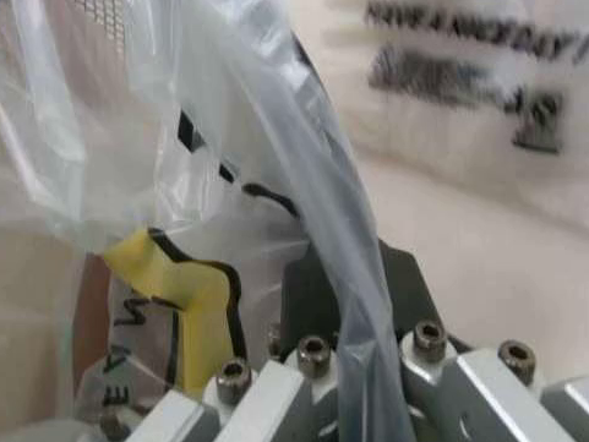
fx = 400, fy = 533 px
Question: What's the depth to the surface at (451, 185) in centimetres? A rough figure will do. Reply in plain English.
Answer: 43 centimeters or so.

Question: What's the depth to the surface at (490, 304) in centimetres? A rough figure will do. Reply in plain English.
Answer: 45 centimeters or so.

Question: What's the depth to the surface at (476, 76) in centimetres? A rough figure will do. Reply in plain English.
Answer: 37 centimeters or so.

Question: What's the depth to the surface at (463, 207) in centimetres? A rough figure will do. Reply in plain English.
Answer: 44 centimeters or so.

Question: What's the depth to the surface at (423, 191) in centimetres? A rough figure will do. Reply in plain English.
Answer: 46 centimeters or so.

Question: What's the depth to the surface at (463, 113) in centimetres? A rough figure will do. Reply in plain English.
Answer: 39 centimeters or so.

